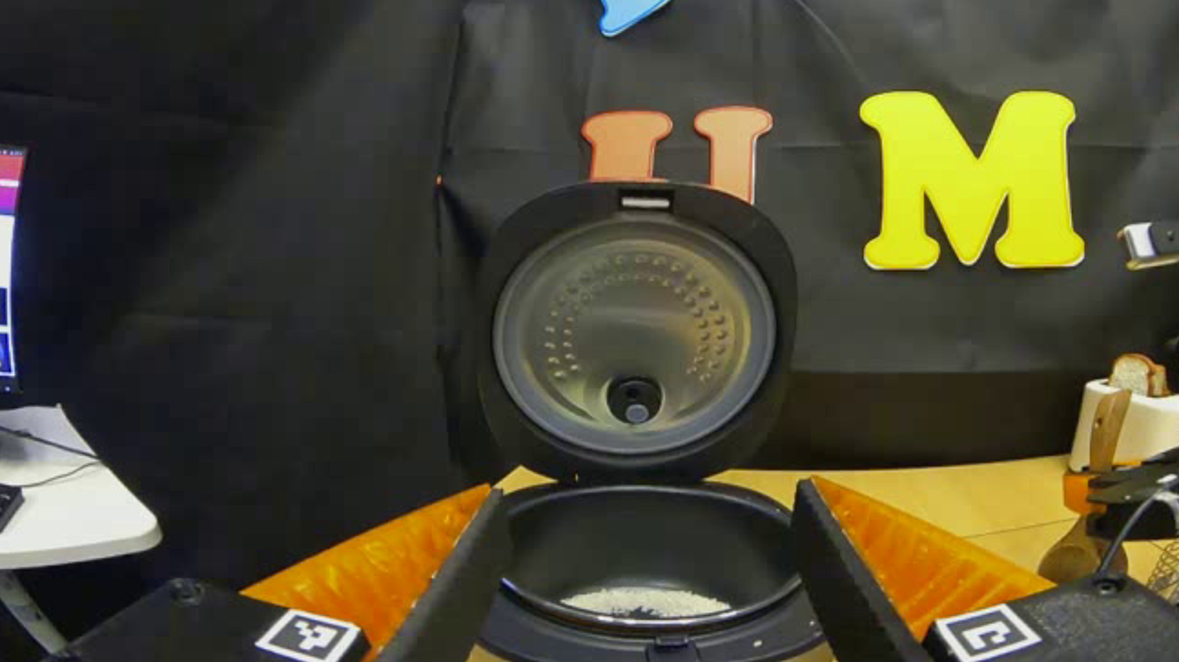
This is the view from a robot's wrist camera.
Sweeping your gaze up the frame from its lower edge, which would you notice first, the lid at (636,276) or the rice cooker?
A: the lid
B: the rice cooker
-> B
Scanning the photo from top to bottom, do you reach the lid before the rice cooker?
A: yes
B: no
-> A
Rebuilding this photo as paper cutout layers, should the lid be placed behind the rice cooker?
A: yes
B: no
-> A
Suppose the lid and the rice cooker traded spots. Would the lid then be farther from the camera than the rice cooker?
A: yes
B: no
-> B
